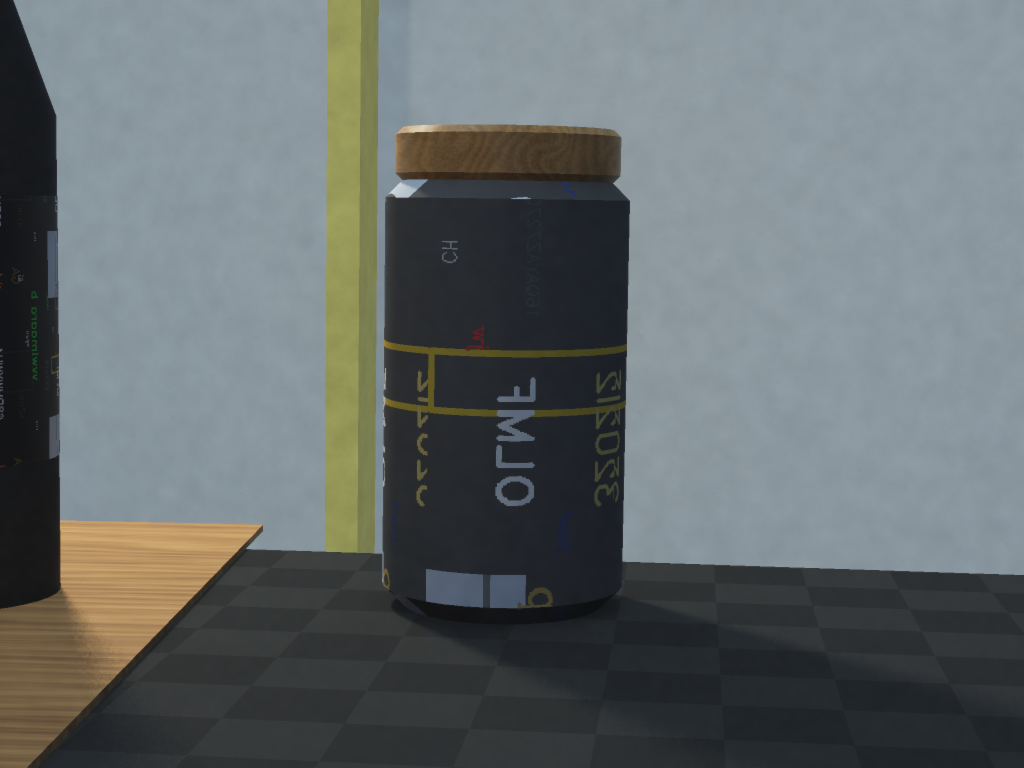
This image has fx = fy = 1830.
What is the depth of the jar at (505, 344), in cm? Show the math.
True size: about 13.7 cm
Opposite edges: (503, 623), (508, 125)
Apparent size = sqrt((508 - 503)^2 + (623 - 125)^2) = 498 px
Distance = focal length * true size / apparent size = 1830 * 13.7 / 498 = 50.3 cm
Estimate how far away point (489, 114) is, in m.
3.771
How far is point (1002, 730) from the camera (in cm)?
41.4
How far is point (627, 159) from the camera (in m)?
3.680
